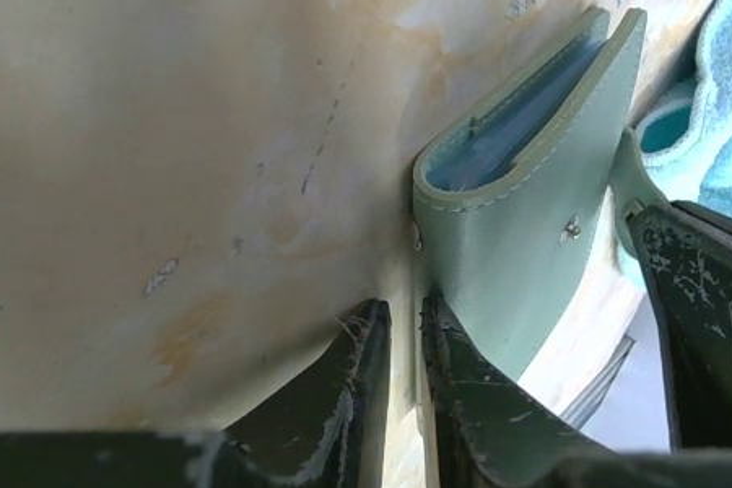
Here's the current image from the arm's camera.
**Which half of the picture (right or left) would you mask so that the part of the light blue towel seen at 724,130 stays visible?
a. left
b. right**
a

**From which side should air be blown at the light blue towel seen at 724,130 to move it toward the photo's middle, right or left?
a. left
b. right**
b

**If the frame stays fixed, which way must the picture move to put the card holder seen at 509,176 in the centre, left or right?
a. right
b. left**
b

